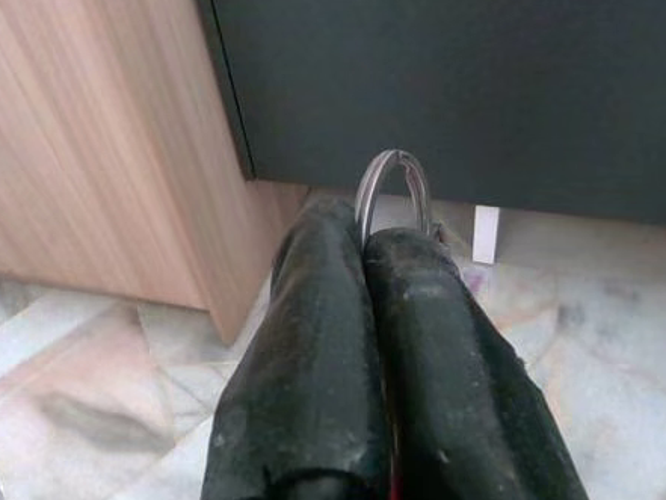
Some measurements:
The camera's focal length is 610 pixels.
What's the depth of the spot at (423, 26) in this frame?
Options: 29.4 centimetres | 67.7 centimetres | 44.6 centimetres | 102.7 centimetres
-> 67.7 centimetres
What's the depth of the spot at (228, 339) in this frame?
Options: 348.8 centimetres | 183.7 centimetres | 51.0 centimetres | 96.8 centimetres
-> 96.8 centimetres
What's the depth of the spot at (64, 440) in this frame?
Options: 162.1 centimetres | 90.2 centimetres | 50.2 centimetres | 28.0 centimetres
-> 90.2 centimetres
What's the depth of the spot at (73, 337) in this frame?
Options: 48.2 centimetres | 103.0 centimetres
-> 103.0 centimetres
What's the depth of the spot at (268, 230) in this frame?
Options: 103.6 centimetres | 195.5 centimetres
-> 103.6 centimetres
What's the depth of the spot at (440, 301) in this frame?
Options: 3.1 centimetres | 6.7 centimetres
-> 6.7 centimetres
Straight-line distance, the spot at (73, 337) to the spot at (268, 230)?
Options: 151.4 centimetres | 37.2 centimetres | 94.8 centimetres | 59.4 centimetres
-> 37.2 centimetres
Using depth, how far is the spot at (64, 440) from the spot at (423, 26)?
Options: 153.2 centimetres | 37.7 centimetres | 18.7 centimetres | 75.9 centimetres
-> 75.9 centimetres
